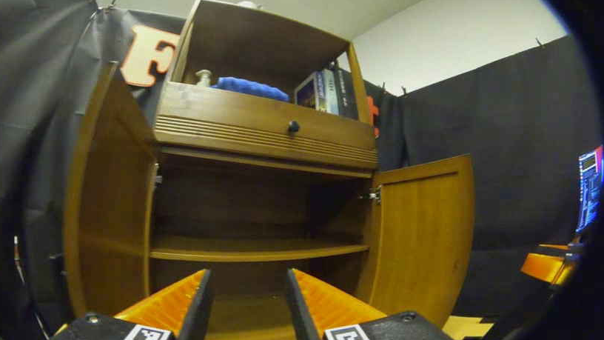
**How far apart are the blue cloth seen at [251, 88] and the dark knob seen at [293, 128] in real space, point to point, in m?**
I get 0.144 m.

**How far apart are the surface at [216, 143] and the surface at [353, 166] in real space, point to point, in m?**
I get 0.316 m.

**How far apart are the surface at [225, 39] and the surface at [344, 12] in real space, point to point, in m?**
I get 1.951 m.

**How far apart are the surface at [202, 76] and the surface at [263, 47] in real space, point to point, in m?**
I get 0.274 m.

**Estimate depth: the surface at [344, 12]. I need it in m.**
Roughly 1.904 m from the viewpoint.

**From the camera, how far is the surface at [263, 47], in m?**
0.725 m or so.

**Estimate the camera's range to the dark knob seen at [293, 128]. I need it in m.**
It's 0.470 m away.

